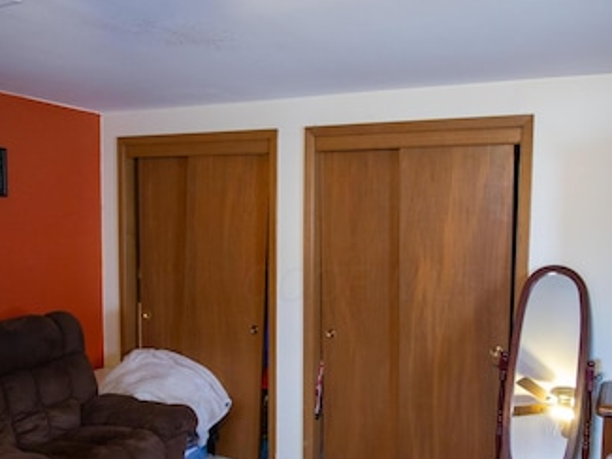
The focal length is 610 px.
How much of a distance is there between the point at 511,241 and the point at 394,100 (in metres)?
0.99

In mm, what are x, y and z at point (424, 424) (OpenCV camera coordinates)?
(666, 1090, 3299)

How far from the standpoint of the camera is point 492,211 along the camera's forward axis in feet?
10.3

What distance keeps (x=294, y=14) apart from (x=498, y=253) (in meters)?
1.64

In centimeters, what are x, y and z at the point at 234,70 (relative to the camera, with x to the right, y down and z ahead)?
(-33, -74, 303)

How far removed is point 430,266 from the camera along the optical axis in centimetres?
328

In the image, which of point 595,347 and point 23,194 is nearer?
point 595,347

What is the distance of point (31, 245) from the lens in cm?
393

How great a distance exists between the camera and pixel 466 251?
3.19m

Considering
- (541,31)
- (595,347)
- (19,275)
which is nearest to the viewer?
(541,31)

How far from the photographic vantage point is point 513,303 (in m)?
3.07

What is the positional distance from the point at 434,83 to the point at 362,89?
40 cm

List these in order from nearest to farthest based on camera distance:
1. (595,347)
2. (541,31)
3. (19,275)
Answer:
(541,31) → (595,347) → (19,275)

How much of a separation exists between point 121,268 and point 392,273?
196 centimetres

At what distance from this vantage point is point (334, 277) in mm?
3613

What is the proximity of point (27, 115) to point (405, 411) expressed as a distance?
284 cm

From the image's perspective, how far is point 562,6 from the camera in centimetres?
198

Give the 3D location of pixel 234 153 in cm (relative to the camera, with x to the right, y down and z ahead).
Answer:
(-43, -46, 390)

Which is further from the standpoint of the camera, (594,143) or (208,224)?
(208,224)

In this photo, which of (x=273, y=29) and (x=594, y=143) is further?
(x=594, y=143)

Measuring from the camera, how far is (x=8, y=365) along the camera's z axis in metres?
3.19

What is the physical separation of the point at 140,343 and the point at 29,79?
6.06 feet

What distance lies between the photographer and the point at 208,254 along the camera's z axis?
403 centimetres
